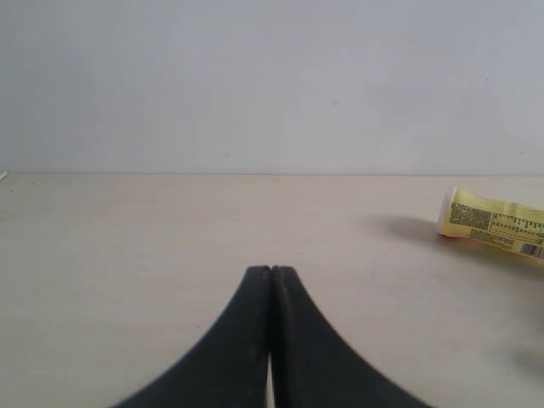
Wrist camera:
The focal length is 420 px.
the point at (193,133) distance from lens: 0.682 metres
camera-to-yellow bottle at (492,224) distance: 0.513 metres
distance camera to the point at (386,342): 0.382 metres
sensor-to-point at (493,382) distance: 0.345 metres
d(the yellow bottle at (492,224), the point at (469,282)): 0.093 metres
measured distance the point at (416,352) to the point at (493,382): 0.062 metres
